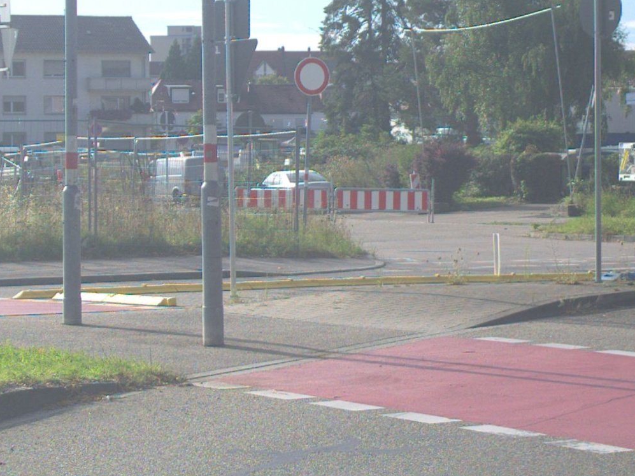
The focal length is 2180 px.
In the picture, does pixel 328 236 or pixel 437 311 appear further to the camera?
pixel 328 236

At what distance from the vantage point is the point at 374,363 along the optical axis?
16426 mm

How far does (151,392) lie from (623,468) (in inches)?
160

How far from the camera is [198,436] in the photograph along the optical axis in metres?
12.0

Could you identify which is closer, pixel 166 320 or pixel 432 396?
pixel 432 396

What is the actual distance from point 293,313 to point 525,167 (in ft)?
169

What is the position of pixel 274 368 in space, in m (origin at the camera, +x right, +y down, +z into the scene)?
(-0.32, 0.95, 15.96)

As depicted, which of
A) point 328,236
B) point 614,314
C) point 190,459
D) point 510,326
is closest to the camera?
point 190,459

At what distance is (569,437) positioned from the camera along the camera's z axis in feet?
40.1

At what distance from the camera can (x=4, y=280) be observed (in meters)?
27.1

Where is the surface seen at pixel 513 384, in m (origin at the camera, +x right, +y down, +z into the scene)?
(1.32, 0.98, 14.85)

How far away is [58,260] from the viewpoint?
29.9 m

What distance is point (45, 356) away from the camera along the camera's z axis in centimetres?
1550

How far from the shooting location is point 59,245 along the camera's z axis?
30.6 meters

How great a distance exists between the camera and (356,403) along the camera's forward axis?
13.7m

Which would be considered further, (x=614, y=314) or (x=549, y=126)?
(x=549, y=126)

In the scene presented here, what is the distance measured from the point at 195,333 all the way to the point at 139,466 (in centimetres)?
783

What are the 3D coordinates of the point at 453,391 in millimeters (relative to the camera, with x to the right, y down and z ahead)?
(898, 1006, 14433)

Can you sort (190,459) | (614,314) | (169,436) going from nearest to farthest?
(190,459)
(169,436)
(614,314)

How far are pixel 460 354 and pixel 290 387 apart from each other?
2942mm

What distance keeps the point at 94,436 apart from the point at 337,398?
232 centimetres

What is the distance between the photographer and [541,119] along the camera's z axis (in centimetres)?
7444

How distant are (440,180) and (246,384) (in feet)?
178
